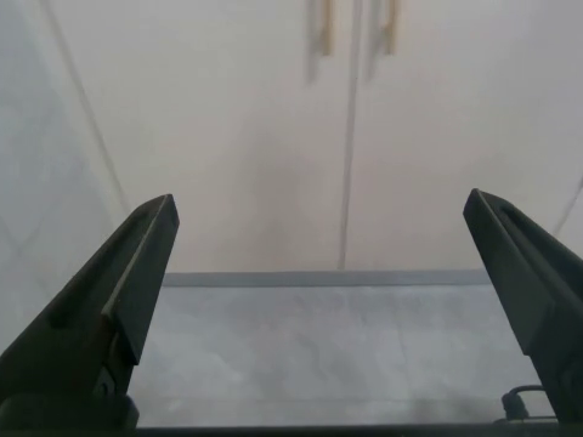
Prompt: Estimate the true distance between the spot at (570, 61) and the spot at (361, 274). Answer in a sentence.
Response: Between the spot at (570, 61) and the spot at (361, 274), the distance is 0.530 metres.

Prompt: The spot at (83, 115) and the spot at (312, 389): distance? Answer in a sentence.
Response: A string stretched from the spot at (83, 115) to the spot at (312, 389) would measure 0.593 metres.

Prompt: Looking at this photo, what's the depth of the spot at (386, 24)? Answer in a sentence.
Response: From the lens, the spot at (386, 24) is about 0.482 metres away.

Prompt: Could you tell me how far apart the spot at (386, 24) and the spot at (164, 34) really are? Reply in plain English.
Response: Straight-line distance, the spot at (386, 24) to the spot at (164, 34): 0.282 metres.

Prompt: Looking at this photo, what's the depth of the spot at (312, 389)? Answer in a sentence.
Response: The camera sees the spot at (312, 389) at a depth of 0.705 metres.

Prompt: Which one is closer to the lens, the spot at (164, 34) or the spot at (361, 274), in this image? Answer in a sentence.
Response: Between the spot at (164, 34) and the spot at (361, 274), the one more in the foreground is the spot at (164, 34).

